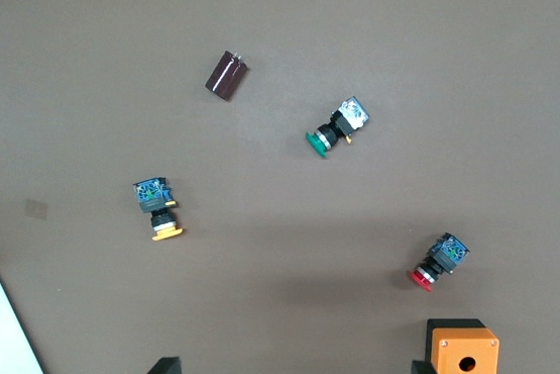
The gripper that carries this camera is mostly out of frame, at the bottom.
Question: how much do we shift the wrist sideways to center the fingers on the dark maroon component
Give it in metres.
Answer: left by 0.105 metres

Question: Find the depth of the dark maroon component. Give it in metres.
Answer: approx. 0.473 metres

